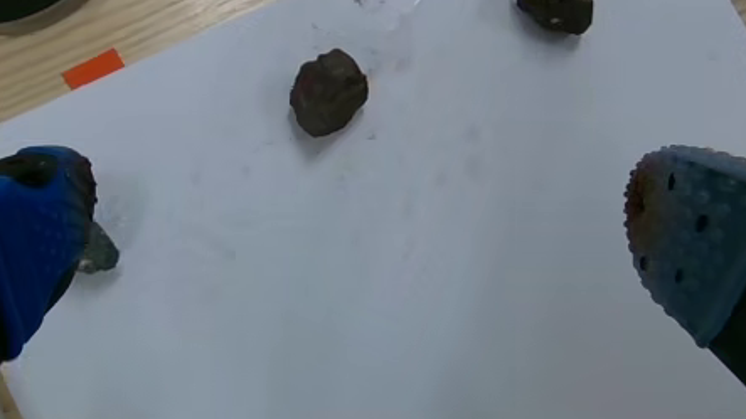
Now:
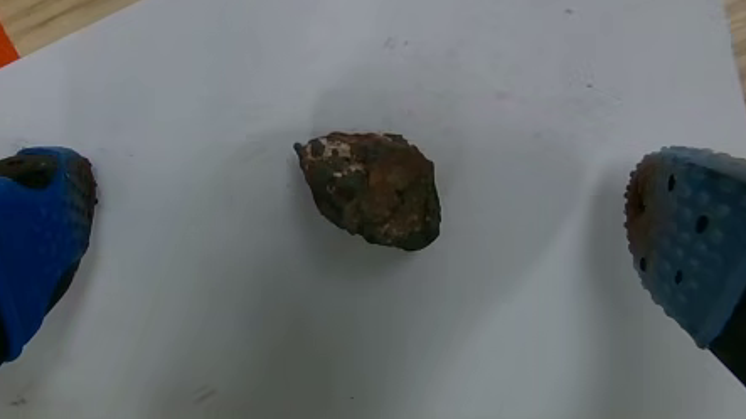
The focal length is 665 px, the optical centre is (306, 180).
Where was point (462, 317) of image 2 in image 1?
[605, 89]
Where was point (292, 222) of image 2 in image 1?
[511, 34]
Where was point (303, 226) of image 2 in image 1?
[517, 36]
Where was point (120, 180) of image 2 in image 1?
[427, 10]
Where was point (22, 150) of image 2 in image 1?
on the gripper
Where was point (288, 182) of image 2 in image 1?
[508, 13]
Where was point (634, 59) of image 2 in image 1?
out of view
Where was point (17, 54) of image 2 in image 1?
out of view
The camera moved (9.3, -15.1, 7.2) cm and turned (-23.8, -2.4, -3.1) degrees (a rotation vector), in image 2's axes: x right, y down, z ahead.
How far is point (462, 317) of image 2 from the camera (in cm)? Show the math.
In image 1: (605, 89)
Lens distortion: small
Without the rotation = (605, 89) rotated by (23.8, 2.4, 3.1) degrees = (704, -213)
Parallax in y = -213 - 317 = -530 px
Pixels from centre = -213 - 180 = -393 px
Depth = (focal length · move down - pixels from centre · move ahead) / parallax = (665 · (-15.1) - (-393) · 7.2) / (-530) = (-10041.5 - (-2829.6)) / (-530) = -7211.9 / (-530) = 13.6 cm
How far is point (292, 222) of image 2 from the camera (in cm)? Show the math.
In image 1: (511, 34)
Lens distortion: small
Without the rotation = (511, 34) rotated by (23.8, 2.4, 3.1) degrees = (607, -296)
Parallax in y = -296 - 222 = -518 px
Pixels from centre = -296 - 180 = -476 px
Depth = (focal length · move down - pixels from centre · move ahead) / parallax = (665 · (-15.1) - (-476) · 7.2) / (-518) = (-10041.5 - (-3427.2)) / (-518) = -6614.3 / (-518) = 12.8 cm
